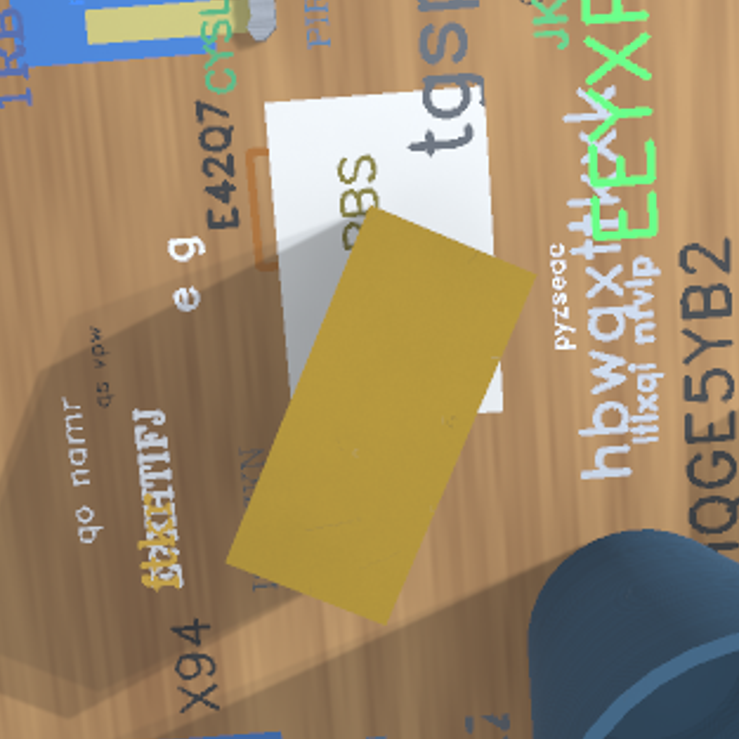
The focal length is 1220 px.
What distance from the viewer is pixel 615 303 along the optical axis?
310mm

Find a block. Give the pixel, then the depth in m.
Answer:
[378,414], 0.255 m

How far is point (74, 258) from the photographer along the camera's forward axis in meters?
0.308

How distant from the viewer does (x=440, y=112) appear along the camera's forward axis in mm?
304

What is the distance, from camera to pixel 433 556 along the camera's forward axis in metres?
0.318

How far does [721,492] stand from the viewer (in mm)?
316

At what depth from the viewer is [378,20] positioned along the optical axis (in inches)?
11.87
